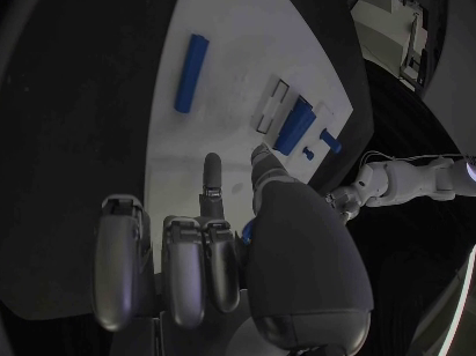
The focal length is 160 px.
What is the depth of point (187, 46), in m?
0.098
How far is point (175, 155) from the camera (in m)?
0.156
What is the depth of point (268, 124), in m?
0.181
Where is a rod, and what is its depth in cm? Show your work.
Position in the image: (189, 72)
Opposite edges: (179, 111), (200, 36)
Apparent size = √((200 − 179)² + (111 − 36)²) = 78 px
Real size ≈ 5.1 cm
Distance = focal length × real size / apparent size = 160 × 5.1 / 78 = 10.5 cm
